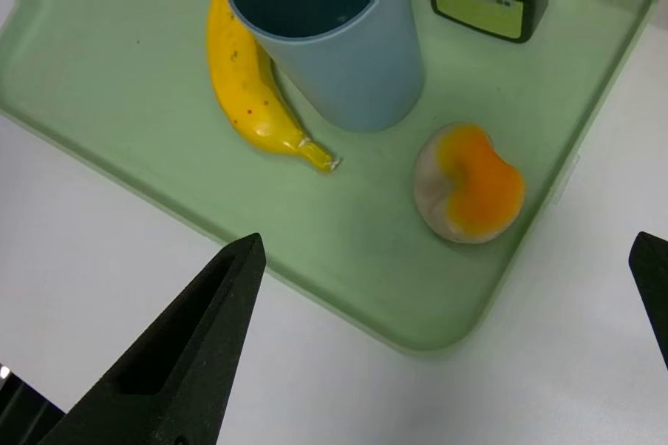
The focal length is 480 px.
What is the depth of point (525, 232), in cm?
26.2
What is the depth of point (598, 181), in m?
0.261
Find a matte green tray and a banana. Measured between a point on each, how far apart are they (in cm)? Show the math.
Matte green tray: pixel (96, 76), depth ~ 32.2 cm
Banana: pixel (261, 119), depth ~ 26.6 cm
Difference in the image plane ~ 13.7 cm
Depth difference = 32.2 - 26.6 = 5.6 cm
Distance = sqrt(difference in the image plane**2 + depth difference**2) = sqrt(13.7**2 + 5.6**2) = 14.8 cm
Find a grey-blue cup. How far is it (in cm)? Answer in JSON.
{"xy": [339, 43], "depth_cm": 18.4}
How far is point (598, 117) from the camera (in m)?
0.266
